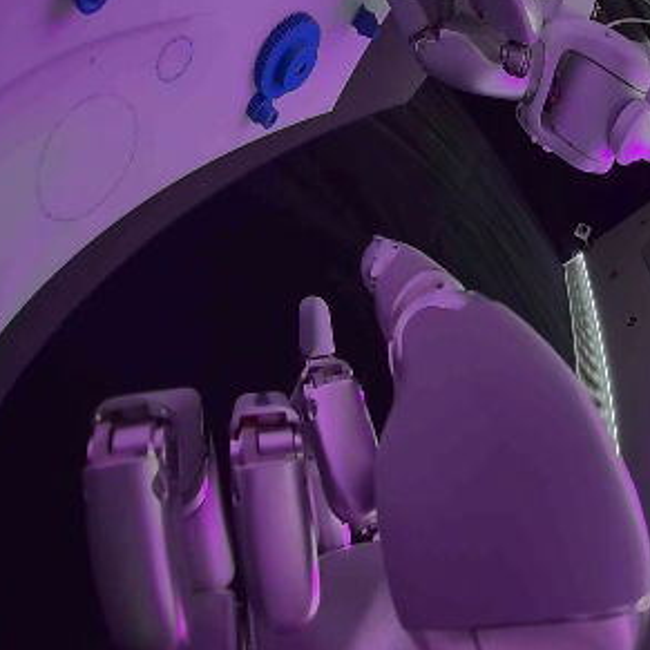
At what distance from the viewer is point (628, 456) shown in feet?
2.944

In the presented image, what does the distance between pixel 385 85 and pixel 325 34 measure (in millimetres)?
326

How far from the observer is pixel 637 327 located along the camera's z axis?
114.6 centimetres

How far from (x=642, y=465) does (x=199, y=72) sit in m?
1.812

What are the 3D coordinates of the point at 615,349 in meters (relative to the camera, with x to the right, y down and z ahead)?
(1.749, 0.077, 1.261)

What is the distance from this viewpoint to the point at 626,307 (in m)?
1.283

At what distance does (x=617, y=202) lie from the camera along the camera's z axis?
61.52 inches

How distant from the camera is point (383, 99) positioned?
1.833ft

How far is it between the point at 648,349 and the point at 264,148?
77.81 inches

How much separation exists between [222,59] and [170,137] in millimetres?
55

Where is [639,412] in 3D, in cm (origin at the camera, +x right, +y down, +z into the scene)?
(159.3, 32.9, 94.3)

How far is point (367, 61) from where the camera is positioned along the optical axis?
37.7 cm

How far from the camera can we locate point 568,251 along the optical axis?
2.069 meters

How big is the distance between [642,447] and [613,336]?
706 mm

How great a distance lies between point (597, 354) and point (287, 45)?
7.073 ft

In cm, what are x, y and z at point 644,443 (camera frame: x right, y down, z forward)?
(152.8, 43.9, 85.3)

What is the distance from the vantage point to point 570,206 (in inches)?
74.83

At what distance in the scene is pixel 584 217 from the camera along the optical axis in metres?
1.855
